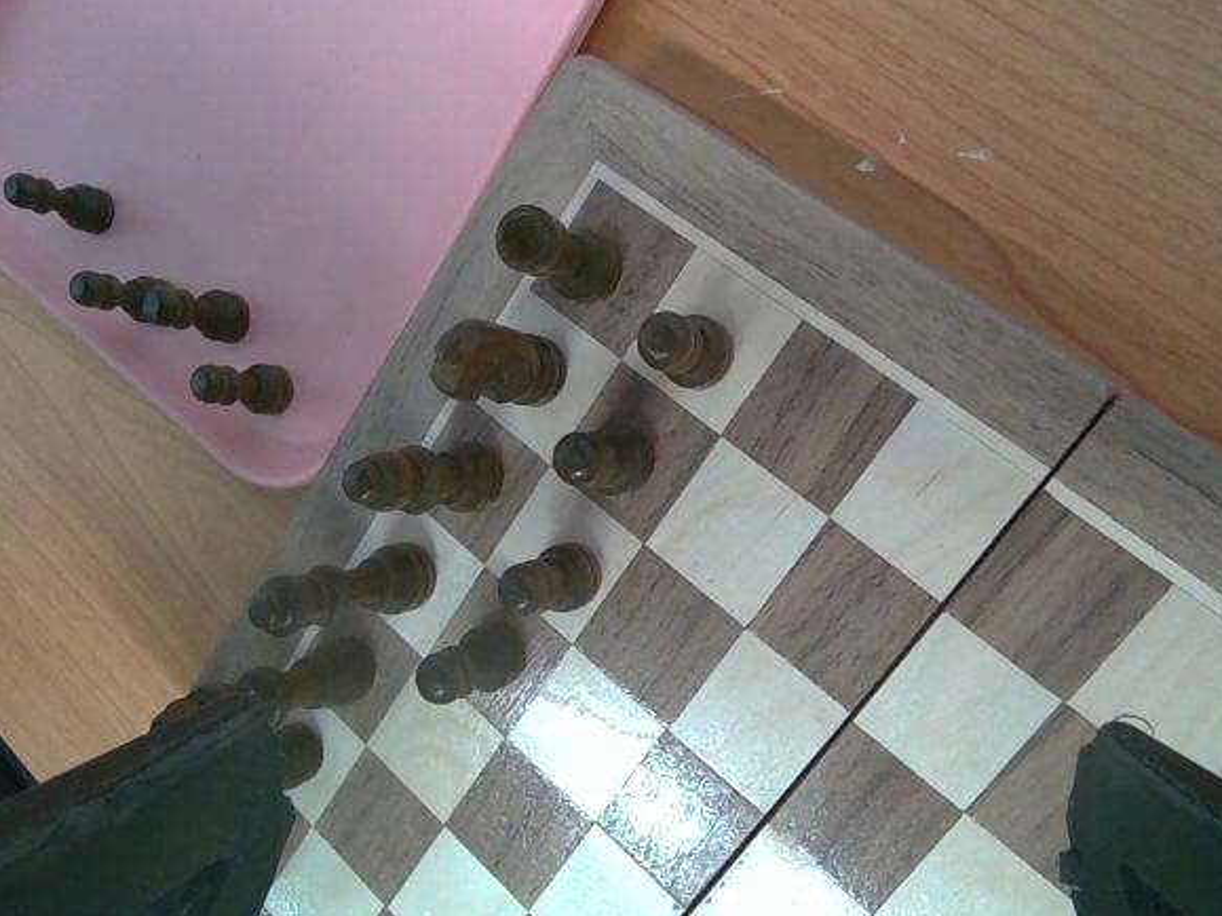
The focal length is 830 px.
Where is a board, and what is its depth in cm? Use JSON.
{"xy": [680, 762], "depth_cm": 18.7}
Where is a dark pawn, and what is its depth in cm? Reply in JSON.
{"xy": [577, 260], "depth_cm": 17.6}
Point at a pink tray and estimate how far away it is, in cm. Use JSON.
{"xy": [296, 127], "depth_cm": 24.7}
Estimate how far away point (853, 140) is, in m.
0.197
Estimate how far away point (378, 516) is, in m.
0.214
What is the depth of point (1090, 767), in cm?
8.8
